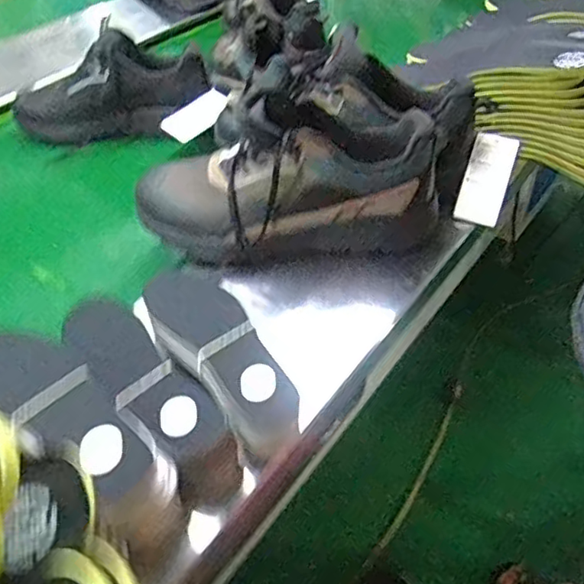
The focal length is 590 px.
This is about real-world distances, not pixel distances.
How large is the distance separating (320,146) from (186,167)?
0.168 metres

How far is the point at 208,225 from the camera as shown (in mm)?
648

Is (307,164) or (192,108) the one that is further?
(192,108)

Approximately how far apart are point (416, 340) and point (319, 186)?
0.216m

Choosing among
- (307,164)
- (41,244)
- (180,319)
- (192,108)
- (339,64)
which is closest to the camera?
(180,319)

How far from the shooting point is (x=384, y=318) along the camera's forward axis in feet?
2.514

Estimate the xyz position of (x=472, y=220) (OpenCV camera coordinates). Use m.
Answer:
(0.216, -0.085, 0.703)

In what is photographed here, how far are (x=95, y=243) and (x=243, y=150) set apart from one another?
0.247 metres

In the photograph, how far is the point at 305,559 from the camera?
64.7cm

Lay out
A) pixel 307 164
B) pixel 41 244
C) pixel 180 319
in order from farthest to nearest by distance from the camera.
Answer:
pixel 41 244
pixel 307 164
pixel 180 319

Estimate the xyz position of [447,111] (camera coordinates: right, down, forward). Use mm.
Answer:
(175, -203, 663)

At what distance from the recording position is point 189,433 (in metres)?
0.457

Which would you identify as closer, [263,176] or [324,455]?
[263,176]

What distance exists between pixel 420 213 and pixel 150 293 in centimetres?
29.4

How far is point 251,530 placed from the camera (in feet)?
2.137

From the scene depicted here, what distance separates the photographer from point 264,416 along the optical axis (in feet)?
1.539

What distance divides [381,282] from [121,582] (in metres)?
0.443

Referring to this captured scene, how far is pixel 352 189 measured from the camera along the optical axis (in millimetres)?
610

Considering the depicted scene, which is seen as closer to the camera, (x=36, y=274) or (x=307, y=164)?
(x=307, y=164)

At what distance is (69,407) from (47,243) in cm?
40.6

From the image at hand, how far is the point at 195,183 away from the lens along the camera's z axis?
0.662 meters

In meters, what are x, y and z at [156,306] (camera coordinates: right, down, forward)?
(-0.128, 0.013, 0.562)

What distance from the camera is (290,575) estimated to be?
635mm
